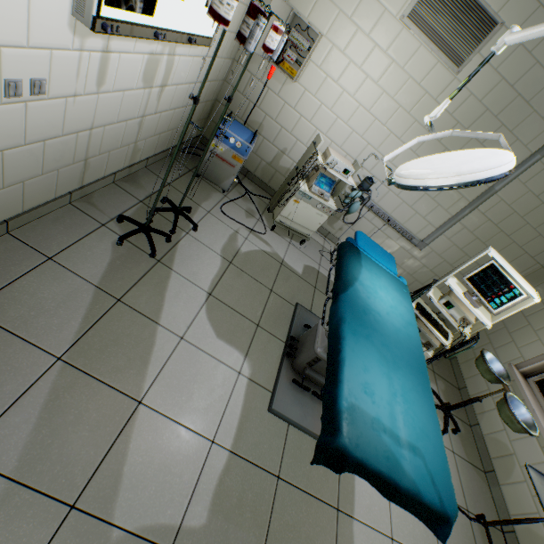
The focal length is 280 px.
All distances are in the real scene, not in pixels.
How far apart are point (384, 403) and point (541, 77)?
3.67 metres

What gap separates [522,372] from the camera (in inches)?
131

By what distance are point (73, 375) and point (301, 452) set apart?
1.55m

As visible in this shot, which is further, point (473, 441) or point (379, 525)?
point (473, 441)

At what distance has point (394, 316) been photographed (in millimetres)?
2132

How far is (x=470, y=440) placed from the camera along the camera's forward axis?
3241 millimetres

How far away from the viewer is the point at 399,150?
1905mm

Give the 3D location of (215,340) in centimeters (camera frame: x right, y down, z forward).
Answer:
(-43, 53, 220)

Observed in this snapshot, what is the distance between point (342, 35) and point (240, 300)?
2.99m

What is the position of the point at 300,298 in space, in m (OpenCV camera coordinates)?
(0.32, 0.30, 3.11)

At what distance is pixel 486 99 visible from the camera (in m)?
3.04

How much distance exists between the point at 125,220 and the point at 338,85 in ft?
9.13

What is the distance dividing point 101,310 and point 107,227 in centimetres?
77

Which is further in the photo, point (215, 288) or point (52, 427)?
point (215, 288)

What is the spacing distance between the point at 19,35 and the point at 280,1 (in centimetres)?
247

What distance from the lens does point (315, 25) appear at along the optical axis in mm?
3048

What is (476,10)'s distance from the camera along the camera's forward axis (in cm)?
269

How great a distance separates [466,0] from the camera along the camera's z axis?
267 cm

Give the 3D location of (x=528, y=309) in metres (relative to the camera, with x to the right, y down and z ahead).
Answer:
(3.35, 0.49, 3.67)

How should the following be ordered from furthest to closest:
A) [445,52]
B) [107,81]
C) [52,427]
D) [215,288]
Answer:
1. [445,52]
2. [215,288]
3. [107,81]
4. [52,427]

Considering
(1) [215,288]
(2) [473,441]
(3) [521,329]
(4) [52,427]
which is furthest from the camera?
(3) [521,329]

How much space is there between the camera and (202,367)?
201 centimetres
